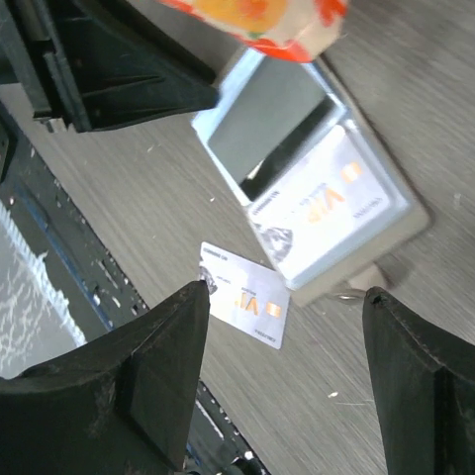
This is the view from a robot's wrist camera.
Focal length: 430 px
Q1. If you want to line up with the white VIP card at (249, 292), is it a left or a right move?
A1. Left

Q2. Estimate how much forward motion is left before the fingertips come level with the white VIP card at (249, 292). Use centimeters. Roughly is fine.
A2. 9 cm

